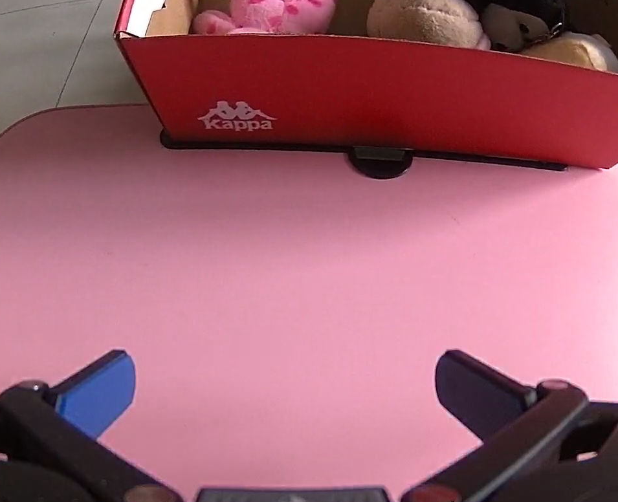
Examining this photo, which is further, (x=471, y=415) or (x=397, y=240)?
(x=397, y=240)

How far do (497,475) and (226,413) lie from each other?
18.2cm

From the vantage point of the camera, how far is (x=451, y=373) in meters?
0.129

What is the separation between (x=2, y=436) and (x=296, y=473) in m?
0.165

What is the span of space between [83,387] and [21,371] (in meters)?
0.165

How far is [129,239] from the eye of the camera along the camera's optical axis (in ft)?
0.874

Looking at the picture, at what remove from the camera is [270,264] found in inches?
10.41

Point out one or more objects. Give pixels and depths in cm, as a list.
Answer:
- tan plush (424, 17): 24.6 cm
- red cardboard box (385, 108): 25.2 cm

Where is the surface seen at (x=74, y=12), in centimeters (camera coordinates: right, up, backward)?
(-43.3, 44.2, -73.8)

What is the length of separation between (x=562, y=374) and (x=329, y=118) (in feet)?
0.651

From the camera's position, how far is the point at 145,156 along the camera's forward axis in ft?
0.960

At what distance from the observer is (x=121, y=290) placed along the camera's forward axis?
0.253 metres

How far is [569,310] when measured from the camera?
0.852 ft

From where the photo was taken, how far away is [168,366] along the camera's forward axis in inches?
9.28

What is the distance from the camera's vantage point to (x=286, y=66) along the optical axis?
21.5 centimetres

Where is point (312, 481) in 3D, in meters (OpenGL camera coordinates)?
(0.003, -0.112, -0.215)

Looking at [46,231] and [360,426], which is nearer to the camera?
[360,426]
